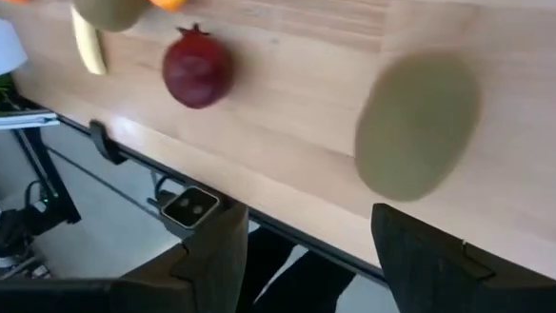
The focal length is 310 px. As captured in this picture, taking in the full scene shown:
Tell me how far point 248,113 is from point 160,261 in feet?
0.595

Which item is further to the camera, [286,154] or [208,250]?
[286,154]

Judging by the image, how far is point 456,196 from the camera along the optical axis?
17.6cm

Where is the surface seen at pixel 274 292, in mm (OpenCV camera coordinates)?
(-7, 295, 661)

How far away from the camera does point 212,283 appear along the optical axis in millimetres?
68

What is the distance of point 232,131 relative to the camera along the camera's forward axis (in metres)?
0.258

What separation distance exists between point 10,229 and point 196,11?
22.97 inches

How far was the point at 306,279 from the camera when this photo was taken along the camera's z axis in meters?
0.695

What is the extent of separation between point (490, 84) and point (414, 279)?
0.111 m

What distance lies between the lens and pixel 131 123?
0.342m

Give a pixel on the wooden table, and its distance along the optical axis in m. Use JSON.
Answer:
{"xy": [287, 104], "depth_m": 0.212}

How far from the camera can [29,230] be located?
1.877 feet

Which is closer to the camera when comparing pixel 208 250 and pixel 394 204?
pixel 208 250

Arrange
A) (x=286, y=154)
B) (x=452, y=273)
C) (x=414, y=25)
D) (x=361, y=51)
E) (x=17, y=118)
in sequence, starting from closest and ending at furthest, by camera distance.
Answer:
1. (x=452, y=273)
2. (x=414, y=25)
3. (x=361, y=51)
4. (x=286, y=154)
5. (x=17, y=118)

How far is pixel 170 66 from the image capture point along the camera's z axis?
7.69 inches

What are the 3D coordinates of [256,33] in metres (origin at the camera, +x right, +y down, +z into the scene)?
(-0.014, -0.079, 0.199)

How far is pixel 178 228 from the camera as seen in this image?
0.280 m

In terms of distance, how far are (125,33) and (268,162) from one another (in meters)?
0.172
